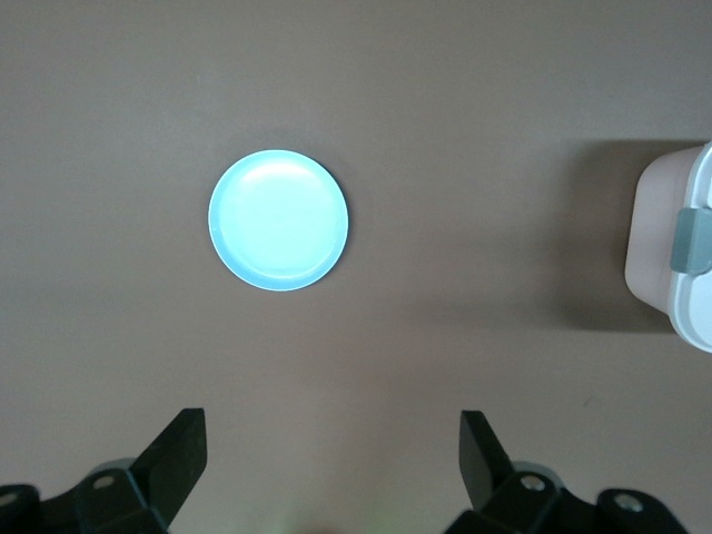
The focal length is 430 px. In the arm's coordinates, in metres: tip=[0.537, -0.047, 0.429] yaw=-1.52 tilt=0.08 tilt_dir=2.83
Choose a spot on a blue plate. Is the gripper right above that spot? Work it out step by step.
Blue plate: pixel (278, 216)
Going straight down, the gripper lands at: (360, 266)
Offset right in the image ≈ -0.110 m
Offset up in the image ≈ 0.071 m
Image right, in the arm's axes = (cos(yaw), sin(yaw)) = (cos(-1.52), sin(-1.52)) = (0.051, -0.999)
Image up, in the arm's axes = (-sin(yaw), cos(yaw)) = (0.999, 0.051)
Move = offset right × image right + offset up × image up = -0.110 × (0.051, -0.999) + 0.071 × (0.999, 0.051) = (0.065, 0.114) m
Goal = tip + move = (0.537, -0.047) + (0.065, 0.114) = (0.602, 0.067) m
Distance to move = √(0.065² + 0.114²) = 0.131 m
Lined up (within 0.02 m)? 0.131 ≥ 0.02, so no
